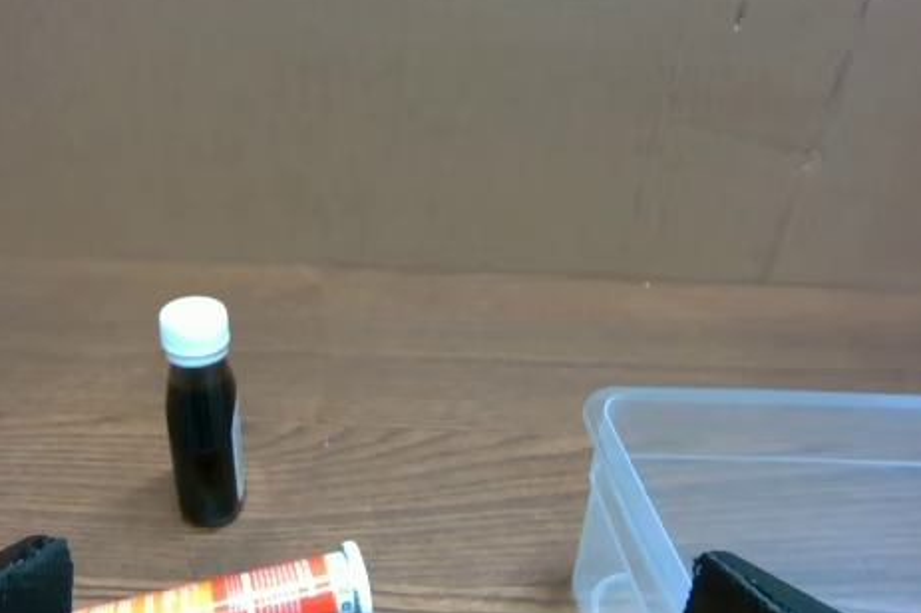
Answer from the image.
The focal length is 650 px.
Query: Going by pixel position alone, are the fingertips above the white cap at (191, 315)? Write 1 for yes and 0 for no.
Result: 0
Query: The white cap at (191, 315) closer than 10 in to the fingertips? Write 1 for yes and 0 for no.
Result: 1
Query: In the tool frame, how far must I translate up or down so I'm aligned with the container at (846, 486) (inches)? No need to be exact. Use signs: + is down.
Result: 5
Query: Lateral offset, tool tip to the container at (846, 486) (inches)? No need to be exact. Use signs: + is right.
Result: 8
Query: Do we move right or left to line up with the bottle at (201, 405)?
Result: left
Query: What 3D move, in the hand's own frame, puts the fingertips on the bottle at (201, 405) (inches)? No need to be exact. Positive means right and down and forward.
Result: (-3, 3, 7)
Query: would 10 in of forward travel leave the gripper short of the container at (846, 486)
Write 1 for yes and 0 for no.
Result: 0
